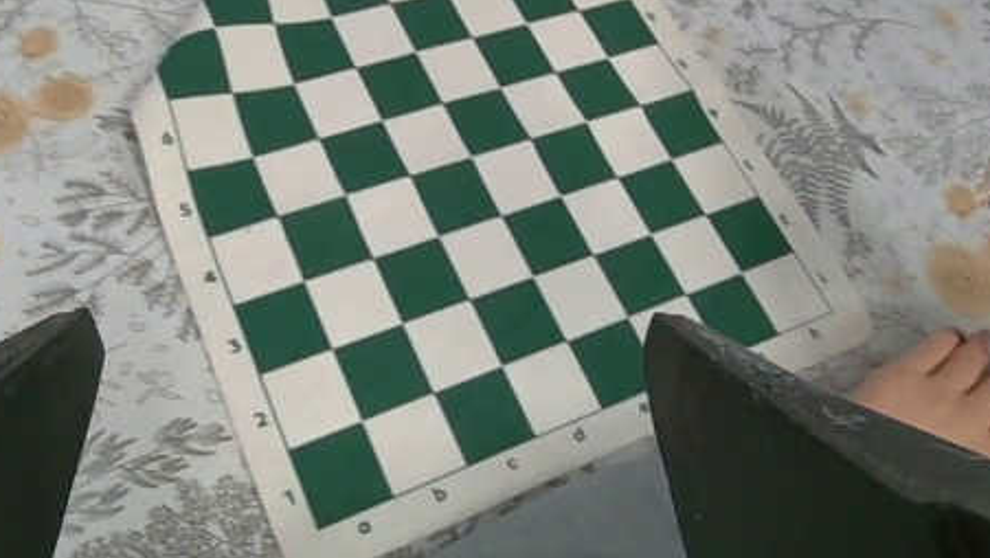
<question>What distance along the pointing axis separates the jaws from the chessboard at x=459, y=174 in centimeters?</question>
<answer>26cm</answer>
<question>Do we move right or left to line up with the chessboard?</question>
<answer>right</answer>
